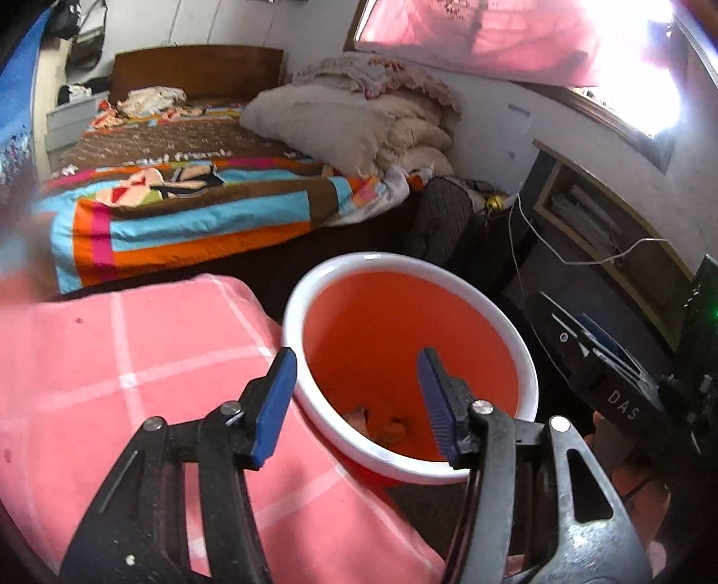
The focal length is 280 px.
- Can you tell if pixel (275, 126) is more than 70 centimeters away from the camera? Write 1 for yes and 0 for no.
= 1
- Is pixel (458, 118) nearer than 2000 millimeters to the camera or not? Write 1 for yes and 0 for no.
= 1
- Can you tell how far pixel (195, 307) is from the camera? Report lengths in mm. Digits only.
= 196
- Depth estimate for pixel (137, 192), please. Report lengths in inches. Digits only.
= 15.0
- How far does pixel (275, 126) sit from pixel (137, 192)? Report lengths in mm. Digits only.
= 679
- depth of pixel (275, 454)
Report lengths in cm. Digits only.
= 12.7
